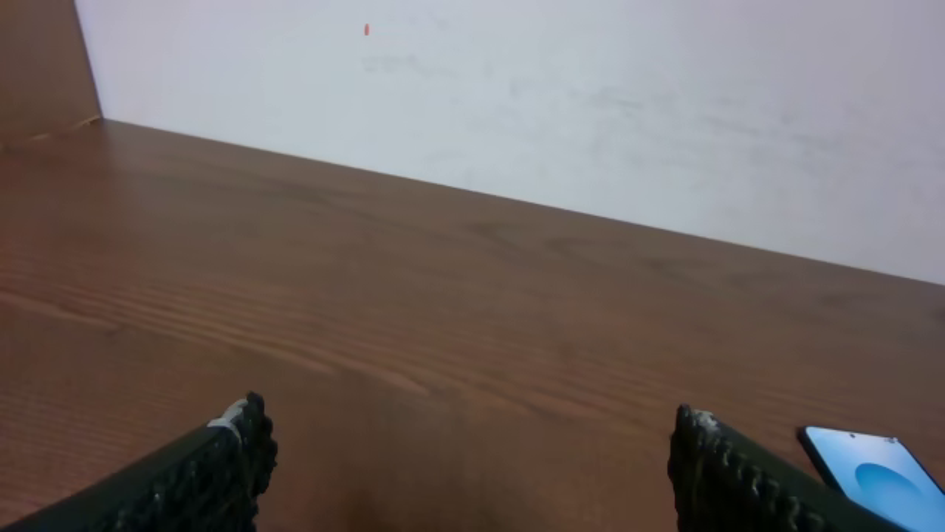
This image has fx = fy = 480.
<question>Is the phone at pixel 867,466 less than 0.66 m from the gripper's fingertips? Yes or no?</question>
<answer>Yes</answer>
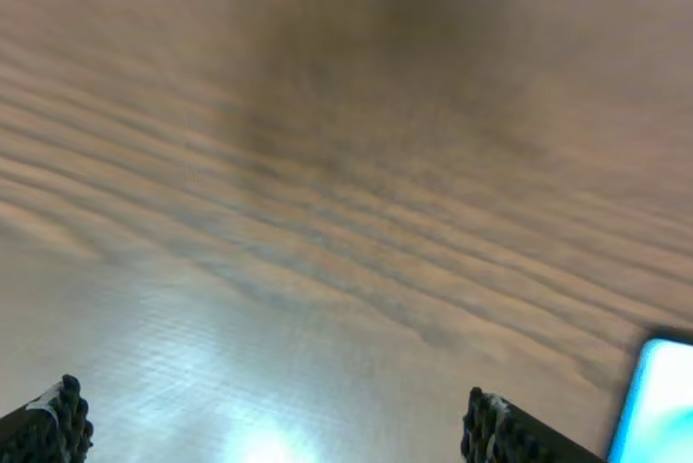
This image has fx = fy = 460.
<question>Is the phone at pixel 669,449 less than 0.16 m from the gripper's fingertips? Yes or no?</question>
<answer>No</answer>
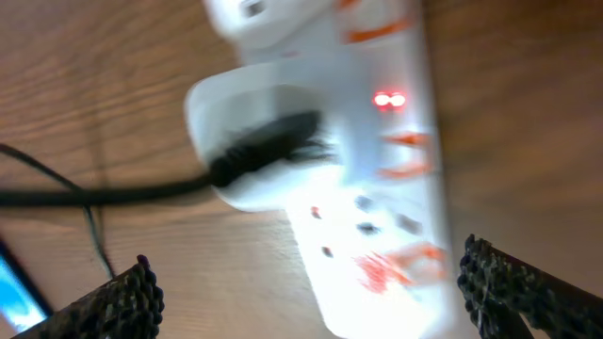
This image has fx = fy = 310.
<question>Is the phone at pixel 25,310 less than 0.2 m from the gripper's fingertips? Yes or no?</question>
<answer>No</answer>
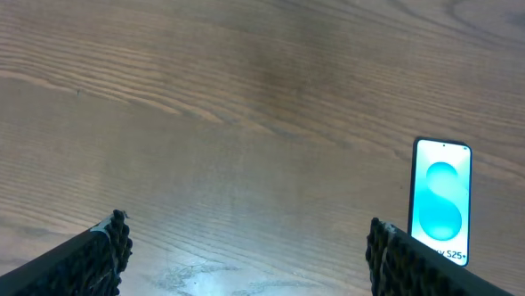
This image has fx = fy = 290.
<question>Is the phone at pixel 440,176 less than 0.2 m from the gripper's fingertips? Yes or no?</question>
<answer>No</answer>
